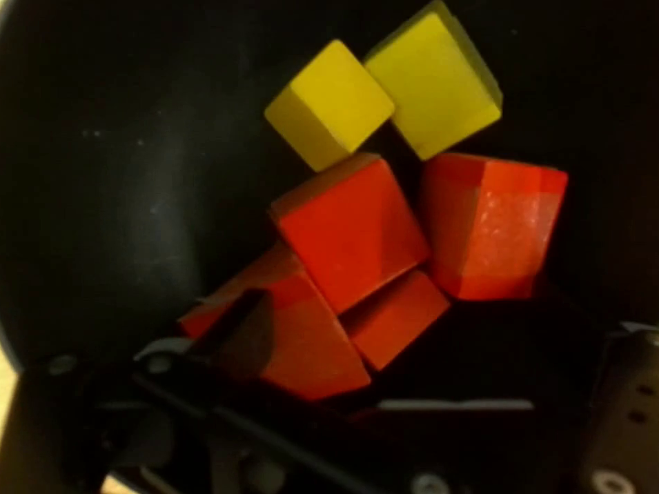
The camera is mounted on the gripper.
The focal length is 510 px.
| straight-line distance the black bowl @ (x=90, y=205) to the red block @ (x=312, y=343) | 7.7 cm |
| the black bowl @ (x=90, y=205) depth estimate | 14.4 cm |
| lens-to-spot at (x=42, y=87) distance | 11.9 cm |
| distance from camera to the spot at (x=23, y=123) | 11.7 cm |
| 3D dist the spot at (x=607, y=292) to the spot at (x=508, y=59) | 7.5 cm |
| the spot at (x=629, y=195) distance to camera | 14.4 cm |
